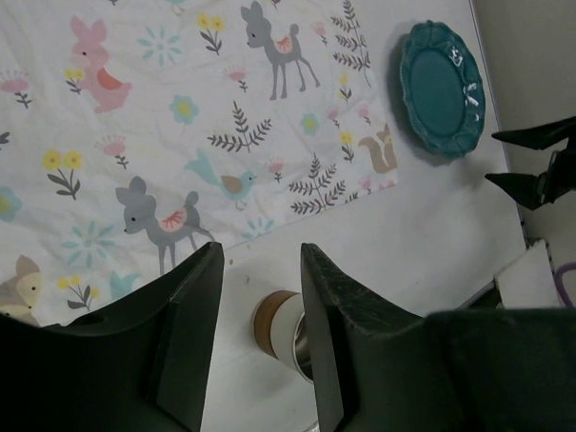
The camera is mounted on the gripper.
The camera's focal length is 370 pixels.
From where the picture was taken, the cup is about 33.7 cm away.
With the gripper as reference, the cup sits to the right.
